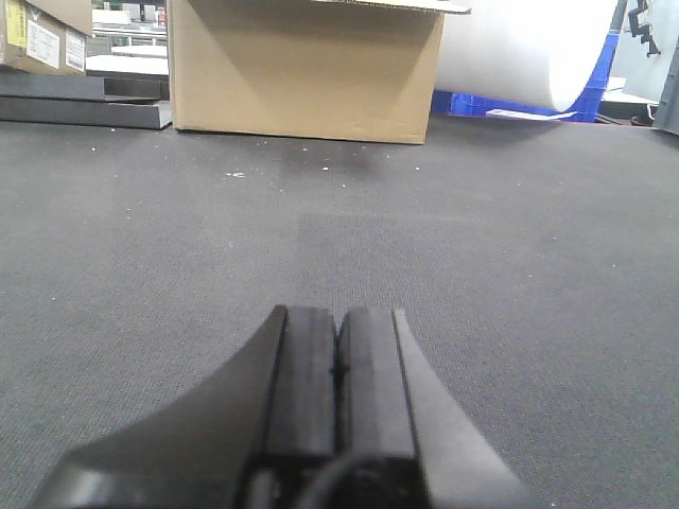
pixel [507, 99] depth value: 1119 millimeters
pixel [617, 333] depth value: 398 millimeters
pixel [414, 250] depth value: 513 millimeters
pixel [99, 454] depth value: 63 millimeters
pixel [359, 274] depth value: 458 millimeters
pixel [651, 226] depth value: 626 millimeters
